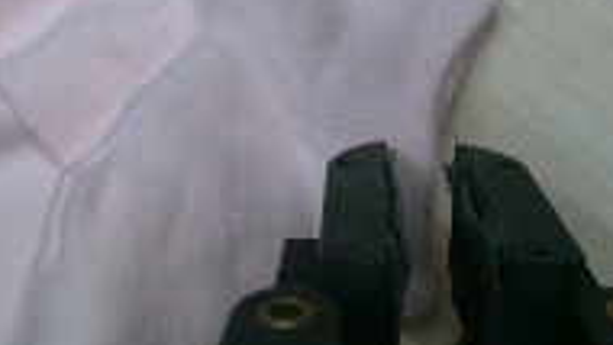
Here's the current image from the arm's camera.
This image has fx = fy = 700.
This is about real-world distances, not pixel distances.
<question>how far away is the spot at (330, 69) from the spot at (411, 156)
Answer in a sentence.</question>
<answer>The distance is about 2.5 centimeters.</answer>
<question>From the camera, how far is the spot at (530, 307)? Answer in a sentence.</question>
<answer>It's 7.2 centimeters away.</answer>
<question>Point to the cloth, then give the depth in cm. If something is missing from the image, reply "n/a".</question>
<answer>(79, 17), 13.5 centimeters</answer>
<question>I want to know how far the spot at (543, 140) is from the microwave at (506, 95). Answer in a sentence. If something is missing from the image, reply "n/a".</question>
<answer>n/a</answer>
